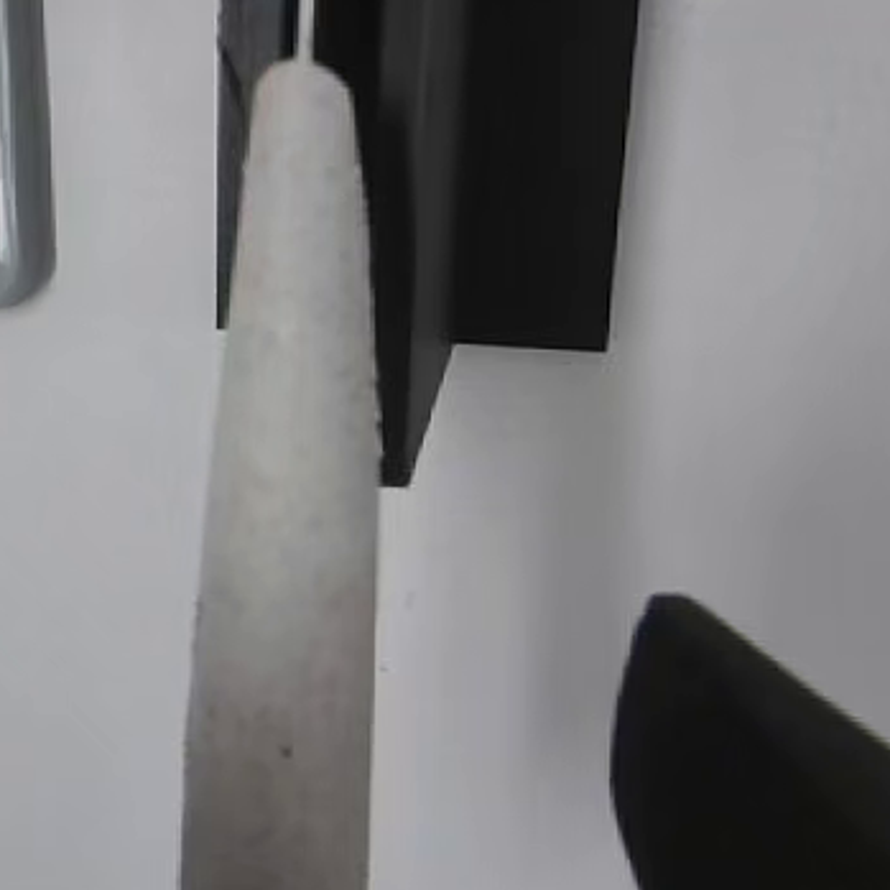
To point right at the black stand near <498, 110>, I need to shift 4.3 centimetres to the right and 3.3 centimetres up.
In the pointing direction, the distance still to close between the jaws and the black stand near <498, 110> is 14.1 centimetres.
